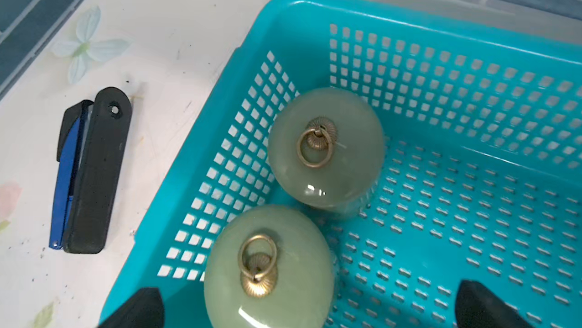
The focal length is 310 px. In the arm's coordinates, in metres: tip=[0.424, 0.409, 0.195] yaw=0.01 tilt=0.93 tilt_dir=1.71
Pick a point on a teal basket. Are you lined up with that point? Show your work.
Teal basket: pixel (556, 184)
Spot straight below the gripper: (333, 289)
Error right in the picture ≈ 0.185 m
Error up in the picture ≈ 0.074 m
Picture right, in the arm's axes = (cos(yaw), sin(yaw)) = (cos(0.01), sin(0.01)) = (1.000, 0.010)
Picture up, in the arm's axes = (-sin(yaw), cos(yaw)) = (-0.010, 1.000)
Move = error right × picture right + error up × picture up = 0.185 × (1.000, 0.010) + 0.074 × (-0.010, 1.000) = (0.184, 0.076) m
New position = tip + move = (0.424, 0.409) + (0.184, 0.076) = (0.608, 0.485) m
Length of the move = √(0.184² + 0.076²) = 0.199 m
Lined up (within 0.02 m)? 0.199 ≥ 0.02, so no
